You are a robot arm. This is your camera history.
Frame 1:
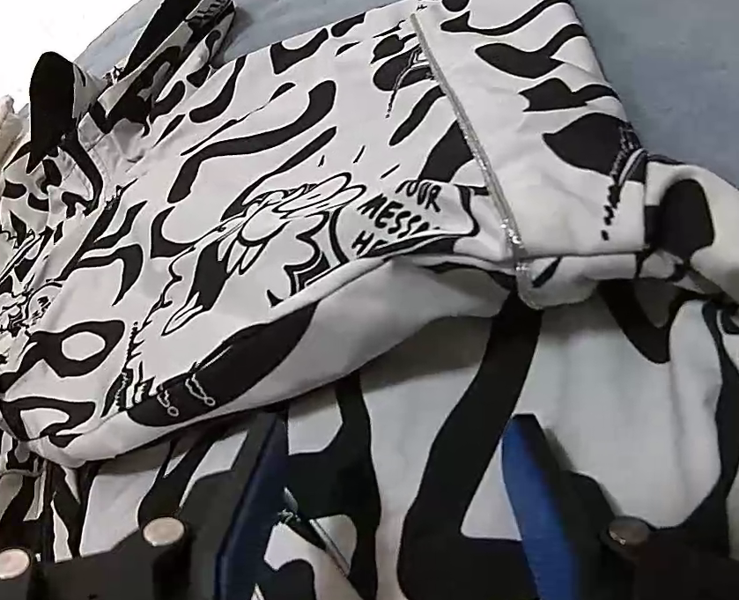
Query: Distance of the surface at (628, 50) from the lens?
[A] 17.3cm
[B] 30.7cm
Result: A
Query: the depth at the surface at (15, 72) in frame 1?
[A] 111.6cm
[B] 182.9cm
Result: A
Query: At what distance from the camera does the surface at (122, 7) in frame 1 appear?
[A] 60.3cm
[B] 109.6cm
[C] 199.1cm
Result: B
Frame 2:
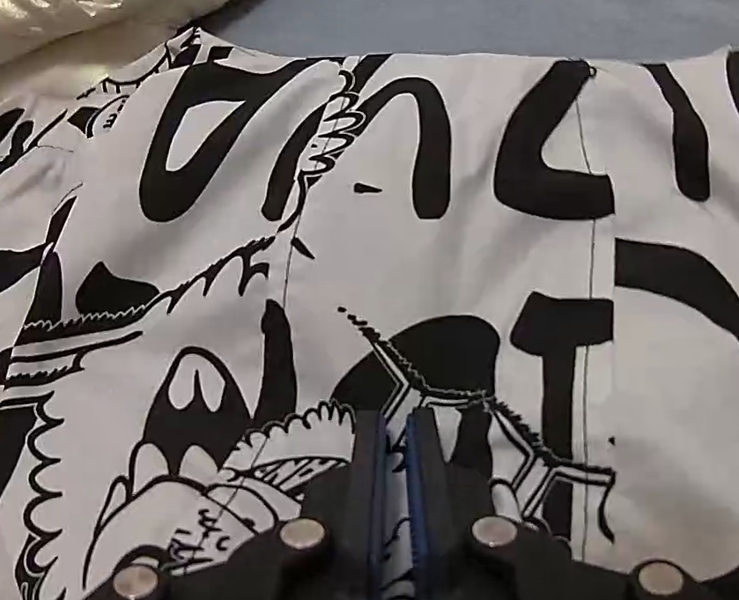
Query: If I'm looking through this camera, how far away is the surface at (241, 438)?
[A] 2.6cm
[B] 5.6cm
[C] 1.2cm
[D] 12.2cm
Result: D
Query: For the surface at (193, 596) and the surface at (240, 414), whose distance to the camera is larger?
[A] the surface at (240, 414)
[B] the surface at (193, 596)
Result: A
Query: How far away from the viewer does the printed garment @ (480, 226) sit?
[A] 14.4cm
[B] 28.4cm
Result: A
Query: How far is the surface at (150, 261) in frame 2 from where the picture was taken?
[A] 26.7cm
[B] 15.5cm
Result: B
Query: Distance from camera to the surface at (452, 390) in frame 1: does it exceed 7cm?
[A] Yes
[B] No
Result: A
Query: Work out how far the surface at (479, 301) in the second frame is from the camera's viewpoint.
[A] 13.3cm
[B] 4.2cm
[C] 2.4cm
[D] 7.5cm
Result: A
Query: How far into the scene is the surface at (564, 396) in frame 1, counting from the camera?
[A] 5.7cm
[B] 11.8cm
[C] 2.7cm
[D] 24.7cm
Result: B
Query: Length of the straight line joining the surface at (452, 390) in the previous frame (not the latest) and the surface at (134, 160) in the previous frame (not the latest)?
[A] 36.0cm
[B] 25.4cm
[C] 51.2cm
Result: A
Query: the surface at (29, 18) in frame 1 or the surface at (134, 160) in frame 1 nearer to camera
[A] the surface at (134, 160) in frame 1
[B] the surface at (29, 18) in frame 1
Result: A
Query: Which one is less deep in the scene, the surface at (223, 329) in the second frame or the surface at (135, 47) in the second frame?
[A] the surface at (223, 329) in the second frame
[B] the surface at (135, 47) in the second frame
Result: A
